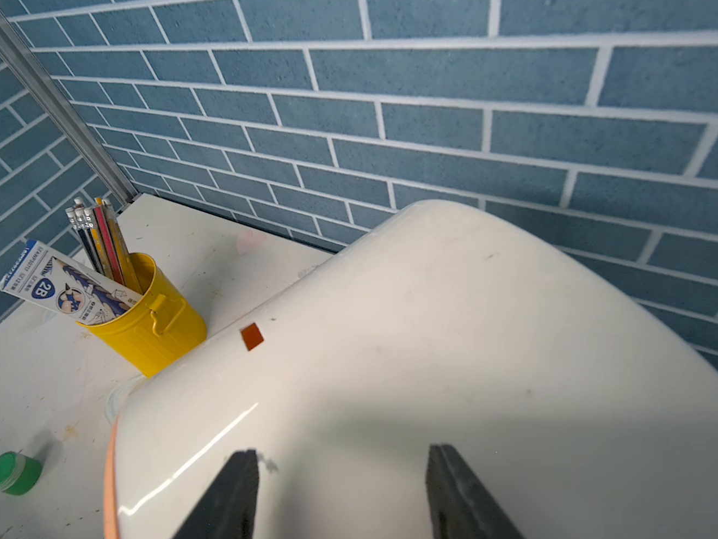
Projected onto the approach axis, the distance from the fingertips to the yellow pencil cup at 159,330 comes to 252 mm.
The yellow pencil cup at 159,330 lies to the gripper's left.
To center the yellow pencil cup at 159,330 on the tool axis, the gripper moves 189 mm left and 156 mm down.
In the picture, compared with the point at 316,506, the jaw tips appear higher.
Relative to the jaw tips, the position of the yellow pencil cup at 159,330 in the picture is higher.
